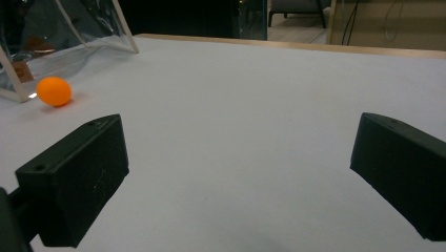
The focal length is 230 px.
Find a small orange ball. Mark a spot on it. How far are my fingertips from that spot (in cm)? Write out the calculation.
Where the fingertips would meet: pixel (240, 139), depth ≈ 11.2 cm
Small orange ball: pixel (54, 91), depth ≈ 30.6 cm
Forward = object depth - fingertip depth = 30.6 - 11.2 = 19.4 cm
Right of the fingertips ≈ -23.6 cm
Down from the fingertips ≈ -5.2 cm
Total distance = √(forward² + right² + down²) = √(19.4² + (-23.6)² + (-5.2)²) = 31.0 cm
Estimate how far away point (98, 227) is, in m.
0.157
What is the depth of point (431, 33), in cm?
108.8
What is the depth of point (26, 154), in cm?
23.7
